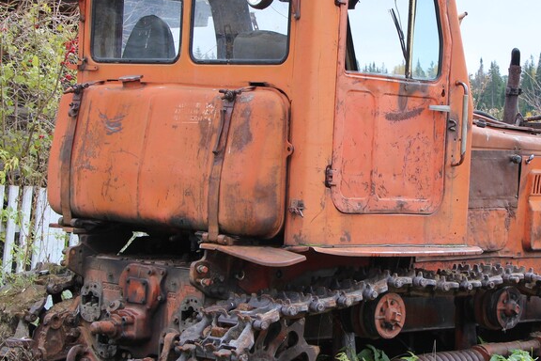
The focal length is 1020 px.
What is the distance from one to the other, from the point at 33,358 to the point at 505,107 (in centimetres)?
400

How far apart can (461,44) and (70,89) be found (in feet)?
7.69

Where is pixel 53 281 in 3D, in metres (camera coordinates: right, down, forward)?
(-1.30, 0.61, 6.32)

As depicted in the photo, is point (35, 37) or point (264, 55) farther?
point (35, 37)

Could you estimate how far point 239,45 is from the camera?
5.71m

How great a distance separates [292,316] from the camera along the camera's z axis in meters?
5.23

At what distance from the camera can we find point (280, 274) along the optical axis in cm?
562

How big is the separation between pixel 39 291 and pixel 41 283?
8 cm

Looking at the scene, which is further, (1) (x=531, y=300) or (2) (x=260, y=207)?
(1) (x=531, y=300)

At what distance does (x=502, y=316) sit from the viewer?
6457 mm

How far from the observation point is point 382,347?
6750 mm

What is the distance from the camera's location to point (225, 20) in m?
5.76

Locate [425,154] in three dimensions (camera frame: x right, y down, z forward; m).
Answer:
(0.90, -0.15, 5.84)

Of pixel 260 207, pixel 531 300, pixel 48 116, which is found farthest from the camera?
pixel 48 116

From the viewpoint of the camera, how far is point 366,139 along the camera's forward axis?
219 inches

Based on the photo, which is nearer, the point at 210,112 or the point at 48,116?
the point at 210,112

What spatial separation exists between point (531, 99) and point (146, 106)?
34.2ft

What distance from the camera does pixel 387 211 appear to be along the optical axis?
18.6ft

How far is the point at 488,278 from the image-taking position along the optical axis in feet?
19.9

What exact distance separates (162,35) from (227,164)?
1.14 meters

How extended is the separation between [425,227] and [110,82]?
206 centimetres

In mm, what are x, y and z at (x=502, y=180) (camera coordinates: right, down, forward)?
(1589, 4, 6869)

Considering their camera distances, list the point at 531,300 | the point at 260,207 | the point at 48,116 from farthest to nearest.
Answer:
the point at 48,116, the point at 531,300, the point at 260,207
